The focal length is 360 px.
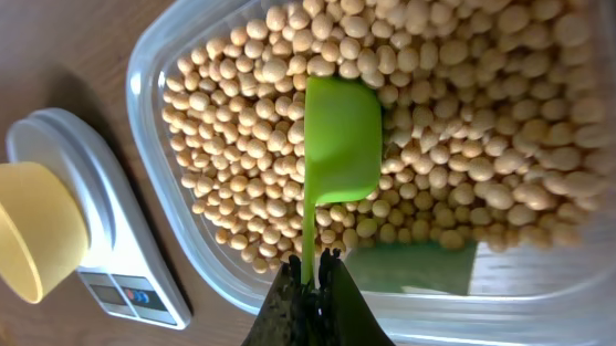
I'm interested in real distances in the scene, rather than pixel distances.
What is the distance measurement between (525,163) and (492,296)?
39mm

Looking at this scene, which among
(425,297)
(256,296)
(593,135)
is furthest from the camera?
(256,296)

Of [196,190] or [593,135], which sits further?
[196,190]

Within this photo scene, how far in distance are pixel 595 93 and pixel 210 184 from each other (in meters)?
0.13

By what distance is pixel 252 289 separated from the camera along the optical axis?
0.14 meters

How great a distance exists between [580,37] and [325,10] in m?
0.07

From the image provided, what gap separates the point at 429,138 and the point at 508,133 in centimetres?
2.2

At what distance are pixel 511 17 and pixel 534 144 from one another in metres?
0.04

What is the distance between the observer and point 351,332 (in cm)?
6.2

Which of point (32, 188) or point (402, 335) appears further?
point (32, 188)

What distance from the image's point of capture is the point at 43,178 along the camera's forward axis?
0.893 ft

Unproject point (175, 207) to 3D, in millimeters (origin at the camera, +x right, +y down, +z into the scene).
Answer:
(-56, 14, 151)

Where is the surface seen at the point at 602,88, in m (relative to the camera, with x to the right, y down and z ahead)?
(0.067, -0.019, 0.082)

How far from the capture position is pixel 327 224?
0.462 ft

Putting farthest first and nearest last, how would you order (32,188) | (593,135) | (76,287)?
(76,287), (32,188), (593,135)

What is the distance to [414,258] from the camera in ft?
0.41

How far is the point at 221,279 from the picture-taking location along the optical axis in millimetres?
151

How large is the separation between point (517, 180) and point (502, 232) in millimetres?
17

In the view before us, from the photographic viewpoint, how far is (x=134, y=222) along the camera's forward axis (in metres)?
0.29

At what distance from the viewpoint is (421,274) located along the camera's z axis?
11.6cm

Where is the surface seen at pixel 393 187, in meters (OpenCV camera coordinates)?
(0.031, 0.005, 0.131)

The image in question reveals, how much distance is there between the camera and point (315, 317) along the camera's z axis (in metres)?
0.07

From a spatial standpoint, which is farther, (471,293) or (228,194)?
(228,194)
